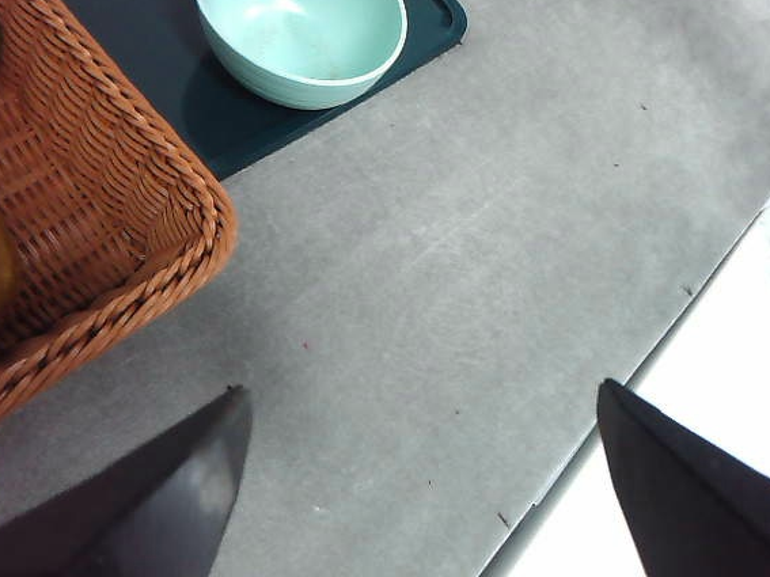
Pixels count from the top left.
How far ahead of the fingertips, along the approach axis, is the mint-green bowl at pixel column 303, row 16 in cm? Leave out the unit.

33.2

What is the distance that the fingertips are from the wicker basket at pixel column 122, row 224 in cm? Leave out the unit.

24.6

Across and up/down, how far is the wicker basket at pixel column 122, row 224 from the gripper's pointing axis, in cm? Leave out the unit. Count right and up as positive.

(-15.3, -2.5)

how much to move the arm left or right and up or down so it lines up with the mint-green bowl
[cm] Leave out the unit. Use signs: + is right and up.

(-8.3, 7.3)

